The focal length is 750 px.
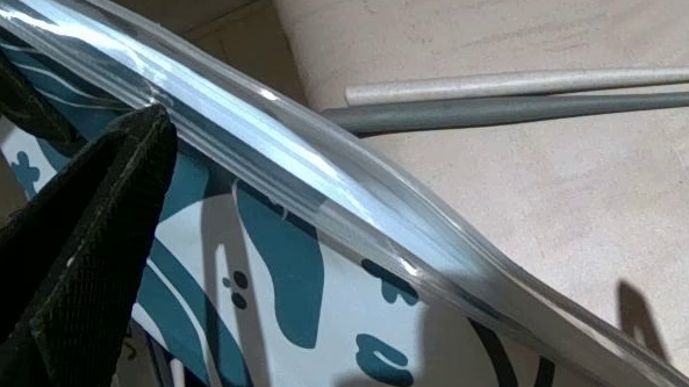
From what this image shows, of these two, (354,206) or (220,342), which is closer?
(354,206)

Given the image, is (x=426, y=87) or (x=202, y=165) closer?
(x=202, y=165)

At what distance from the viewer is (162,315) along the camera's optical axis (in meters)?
0.180

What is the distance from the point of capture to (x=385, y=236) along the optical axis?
0.418 feet

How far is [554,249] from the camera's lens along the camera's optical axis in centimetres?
28.1

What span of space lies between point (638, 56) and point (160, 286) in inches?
8.23

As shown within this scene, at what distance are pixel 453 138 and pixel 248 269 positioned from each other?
15.6 centimetres

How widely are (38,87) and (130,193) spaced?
74mm

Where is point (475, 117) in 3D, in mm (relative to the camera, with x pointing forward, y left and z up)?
(294, -52, 31)

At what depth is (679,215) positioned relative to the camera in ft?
0.898

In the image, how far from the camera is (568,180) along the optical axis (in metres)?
0.285

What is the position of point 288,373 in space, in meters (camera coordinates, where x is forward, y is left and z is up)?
(0.168, 0.012, -0.039)

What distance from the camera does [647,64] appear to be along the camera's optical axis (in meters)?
0.288

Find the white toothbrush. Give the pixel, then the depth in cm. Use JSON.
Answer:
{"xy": [536, 84], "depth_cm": 29.0}

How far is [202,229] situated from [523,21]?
0.191 m

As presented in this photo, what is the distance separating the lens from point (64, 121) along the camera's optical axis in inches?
6.57

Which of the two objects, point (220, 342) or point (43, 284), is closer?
point (43, 284)

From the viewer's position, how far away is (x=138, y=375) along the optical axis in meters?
0.400
